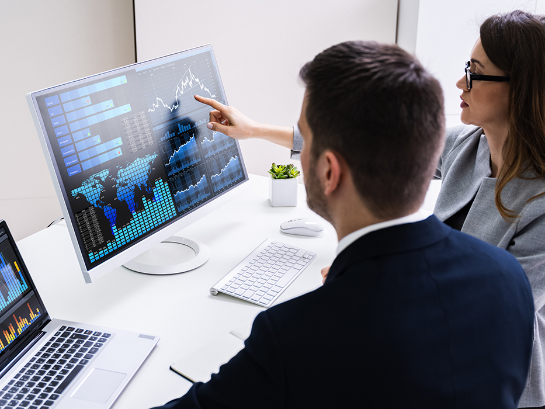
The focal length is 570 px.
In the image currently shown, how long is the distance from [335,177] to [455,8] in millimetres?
2037

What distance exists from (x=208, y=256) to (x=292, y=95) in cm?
154

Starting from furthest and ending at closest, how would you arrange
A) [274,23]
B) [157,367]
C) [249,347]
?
[274,23]
[157,367]
[249,347]

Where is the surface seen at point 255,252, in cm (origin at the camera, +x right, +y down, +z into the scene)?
(-4, 12, 143)

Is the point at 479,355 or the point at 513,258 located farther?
the point at 513,258

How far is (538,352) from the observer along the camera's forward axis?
118cm

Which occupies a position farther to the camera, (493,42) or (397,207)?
(493,42)

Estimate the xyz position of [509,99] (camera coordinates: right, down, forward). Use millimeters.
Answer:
(509, -225, 1250)

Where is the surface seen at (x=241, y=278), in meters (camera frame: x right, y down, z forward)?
(-0.07, 0.17, 1.30)

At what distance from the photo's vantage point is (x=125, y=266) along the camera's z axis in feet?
4.45

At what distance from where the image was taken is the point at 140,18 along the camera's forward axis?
8.41ft

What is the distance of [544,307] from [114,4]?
234 centimetres

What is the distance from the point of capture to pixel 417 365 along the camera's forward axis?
674mm

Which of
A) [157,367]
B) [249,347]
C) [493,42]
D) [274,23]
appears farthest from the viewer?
[274,23]

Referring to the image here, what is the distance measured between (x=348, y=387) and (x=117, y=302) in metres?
0.68

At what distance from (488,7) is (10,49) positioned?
7.29 ft

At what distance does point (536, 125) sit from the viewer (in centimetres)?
121

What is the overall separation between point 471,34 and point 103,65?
1.75 meters

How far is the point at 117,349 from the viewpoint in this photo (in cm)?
103

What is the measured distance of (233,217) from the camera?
65.7 inches

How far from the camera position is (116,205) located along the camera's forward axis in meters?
1.21

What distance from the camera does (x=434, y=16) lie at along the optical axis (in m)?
2.50

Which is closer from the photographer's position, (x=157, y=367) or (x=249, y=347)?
(x=249, y=347)
